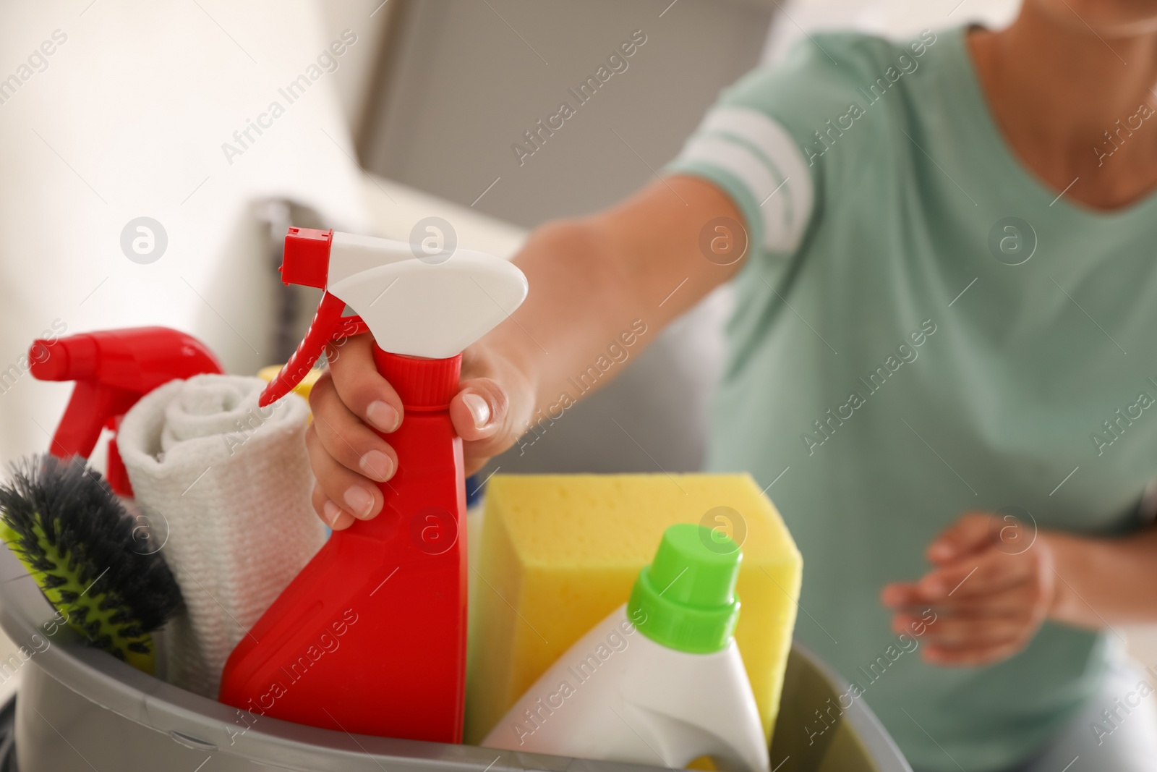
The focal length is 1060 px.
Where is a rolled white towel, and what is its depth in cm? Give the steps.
Location: (221, 509)
Opposite edges: (217, 694), (219, 375)
Size in pixels = √((219 - 217)² + (694 - 375)²) = 319 px
True size ≈ 12.0 cm
Depth = focal length · true size / size in pixels = 1060 · 12.0 / 319 = 39.9 cm
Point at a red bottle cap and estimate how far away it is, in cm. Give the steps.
Location: (420, 378)
Opposite edges: (374, 361), (457, 390)
Size in pixels = √((457 - 374)² + (390 - 361)²) = 88 px
True size ≈ 3.1 cm
Depth = focal length · true size / size in pixels = 1060 · 3.1 / 88 = 37.3 cm
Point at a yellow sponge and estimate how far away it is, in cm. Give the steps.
Location: (599, 567)
Opposite edges: (472, 597), (794, 546)
Size in pixels = √((794 - 472)² + (597 - 546)²) = 326 px
True size ≈ 13.8 cm
Depth = focal length · true size / size in pixels = 1060 · 13.8 / 326 = 44.9 cm
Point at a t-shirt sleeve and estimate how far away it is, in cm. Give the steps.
Location: (774, 140)
Opposite edges: (751, 242), (818, 43)
Size in pixels = √((818 - 751)² + (242 - 43)²) = 210 px
True size ≈ 15.3 cm
Depth = focal length · true size / size in pixels = 1060 · 15.3 / 210 = 77.2 cm
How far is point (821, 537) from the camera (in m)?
0.91
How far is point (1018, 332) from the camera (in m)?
0.86
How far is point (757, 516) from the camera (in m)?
0.47
